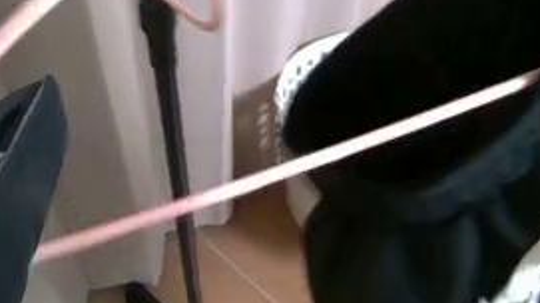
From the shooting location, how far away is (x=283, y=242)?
1364mm

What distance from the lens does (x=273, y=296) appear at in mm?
1284

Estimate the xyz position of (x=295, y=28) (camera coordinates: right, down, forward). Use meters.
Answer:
(0.046, -0.221, 1.166)

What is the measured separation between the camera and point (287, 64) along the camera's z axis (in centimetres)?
121.6

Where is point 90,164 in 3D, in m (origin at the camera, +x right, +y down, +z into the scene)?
(-0.263, 0.018, 0.953)

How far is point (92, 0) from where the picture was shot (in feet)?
2.435

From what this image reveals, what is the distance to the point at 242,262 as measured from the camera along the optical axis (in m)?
1.333

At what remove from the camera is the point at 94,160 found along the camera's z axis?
0.948 meters

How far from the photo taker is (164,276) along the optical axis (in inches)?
51.28

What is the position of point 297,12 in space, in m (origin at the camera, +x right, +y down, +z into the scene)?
(0.048, -0.244, 1.136)

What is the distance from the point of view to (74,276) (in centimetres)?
113.4

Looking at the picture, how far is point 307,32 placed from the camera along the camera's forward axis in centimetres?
121.7
